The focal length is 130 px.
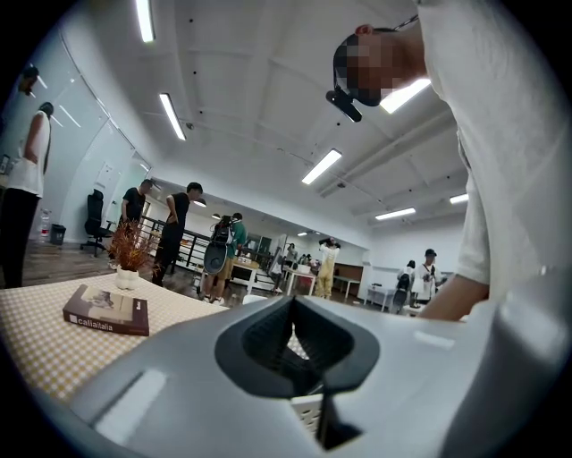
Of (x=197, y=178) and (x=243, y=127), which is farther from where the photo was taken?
(x=197, y=178)

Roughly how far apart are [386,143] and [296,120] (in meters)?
1.908

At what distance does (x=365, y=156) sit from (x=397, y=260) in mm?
3626

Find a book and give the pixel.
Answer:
(107, 310)

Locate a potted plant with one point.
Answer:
(128, 255)

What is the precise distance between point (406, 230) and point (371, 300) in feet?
9.272

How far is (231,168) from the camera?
355.2 cm

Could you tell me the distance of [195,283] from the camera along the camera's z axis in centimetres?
232.3

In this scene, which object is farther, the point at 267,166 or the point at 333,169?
the point at 267,166

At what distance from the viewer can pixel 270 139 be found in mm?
3004

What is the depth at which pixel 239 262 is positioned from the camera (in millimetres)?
2406

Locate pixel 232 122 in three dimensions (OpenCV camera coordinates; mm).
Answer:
(-1334, -2560, 2590)

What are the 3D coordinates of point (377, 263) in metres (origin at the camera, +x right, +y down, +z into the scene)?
(3.395, 1.321, 4.514)

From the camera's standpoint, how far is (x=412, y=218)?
355.5 cm

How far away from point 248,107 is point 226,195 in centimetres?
222.3

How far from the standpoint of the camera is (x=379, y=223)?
4.716 metres

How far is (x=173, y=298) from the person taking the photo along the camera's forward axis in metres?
0.491

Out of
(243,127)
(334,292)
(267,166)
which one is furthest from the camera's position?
(334,292)

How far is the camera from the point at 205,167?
3309mm
